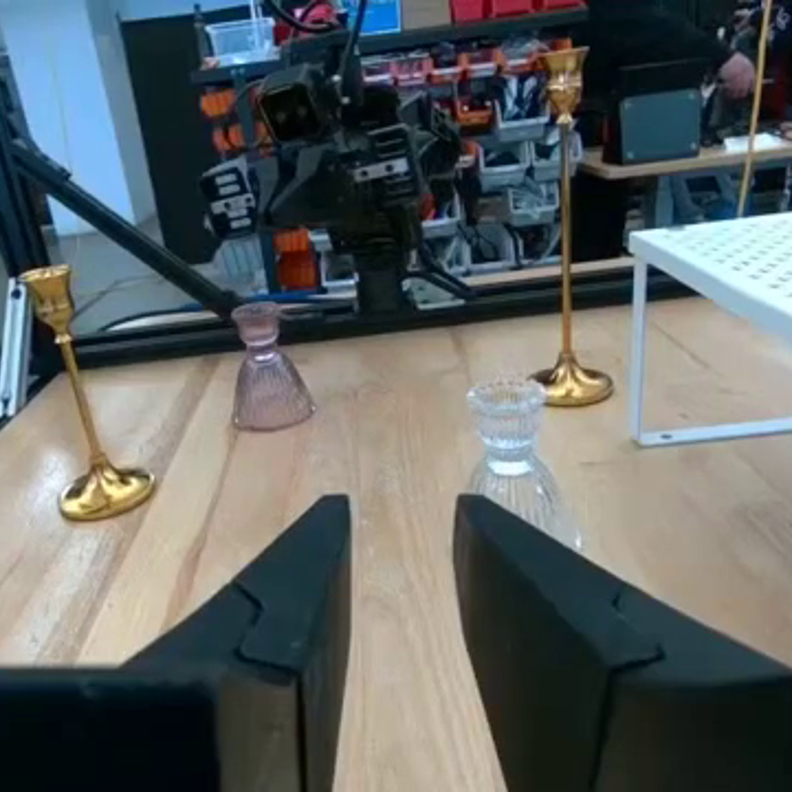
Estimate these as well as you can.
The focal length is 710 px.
Q: Where does the gold candlestick located at <108, 491> sit, left or right, with respect to the gripper? Tell me briefly.
A: Left, that's it.
Q: How much further along its pointing direction must the tool tip go to reach the level of the gold candlestick located at <108, 491>? Tell me briefly.
A: About 33.2 cm.
